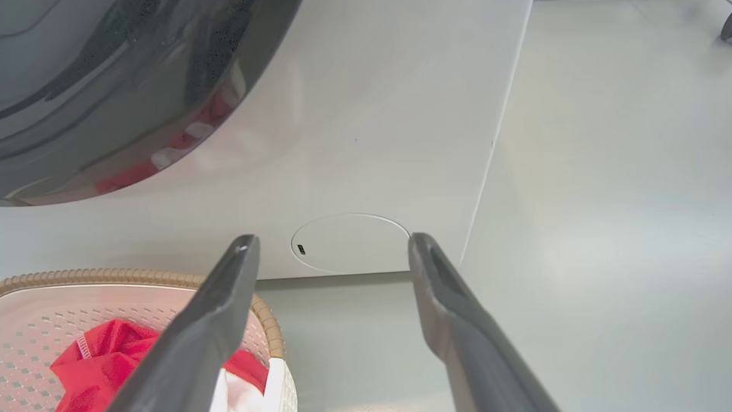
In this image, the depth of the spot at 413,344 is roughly 37.4 centimetres.
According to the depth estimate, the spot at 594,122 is 56.2 centimetres from the camera.
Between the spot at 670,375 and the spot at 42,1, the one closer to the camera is the spot at 42,1.
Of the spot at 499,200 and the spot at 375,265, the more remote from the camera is the spot at 499,200.
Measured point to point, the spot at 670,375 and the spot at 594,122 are 36.1 centimetres apart.
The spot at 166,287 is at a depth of 28.9 centimetres.
